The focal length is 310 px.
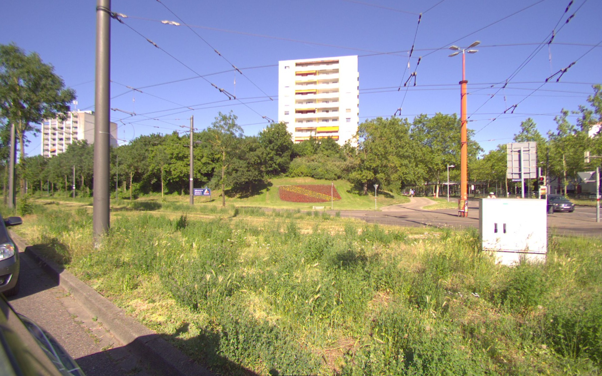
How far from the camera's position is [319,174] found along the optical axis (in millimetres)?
52989

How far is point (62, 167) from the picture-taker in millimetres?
57263

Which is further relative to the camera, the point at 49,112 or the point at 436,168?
the point at 436,168

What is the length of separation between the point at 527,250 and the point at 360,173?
39.7 meters

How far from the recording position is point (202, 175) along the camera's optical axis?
60.4 meters

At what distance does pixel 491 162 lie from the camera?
7754 centimetres

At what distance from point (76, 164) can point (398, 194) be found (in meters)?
59.1

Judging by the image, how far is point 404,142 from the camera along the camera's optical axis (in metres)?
71.9

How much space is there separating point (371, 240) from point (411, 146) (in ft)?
222

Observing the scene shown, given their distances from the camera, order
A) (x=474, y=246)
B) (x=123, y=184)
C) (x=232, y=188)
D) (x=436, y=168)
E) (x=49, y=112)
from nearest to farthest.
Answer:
(x=474, y=246) < (x=49, y=112) < (x=232, y=188) < (x=123, y=184) < (x=436, y=168)

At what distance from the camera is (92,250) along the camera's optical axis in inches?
266

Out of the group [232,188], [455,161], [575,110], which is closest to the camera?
[575,110]

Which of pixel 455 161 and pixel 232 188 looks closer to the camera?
pixel 232 188

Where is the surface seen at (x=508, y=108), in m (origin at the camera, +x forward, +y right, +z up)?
(14.47, 9.83, 3.54)

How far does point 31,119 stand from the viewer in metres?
16.1

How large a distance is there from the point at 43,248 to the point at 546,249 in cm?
1109

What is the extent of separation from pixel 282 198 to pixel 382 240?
36.6m

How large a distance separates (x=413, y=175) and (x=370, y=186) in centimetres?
2199

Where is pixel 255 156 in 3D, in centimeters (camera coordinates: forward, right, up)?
(4371, -572, 418)

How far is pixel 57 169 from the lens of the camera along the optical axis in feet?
189

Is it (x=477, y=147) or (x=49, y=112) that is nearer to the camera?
(x=49, y=112)

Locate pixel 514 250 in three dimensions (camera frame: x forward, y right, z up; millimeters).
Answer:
(6371, 4449, -1262)

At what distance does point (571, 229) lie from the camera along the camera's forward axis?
28.5ft
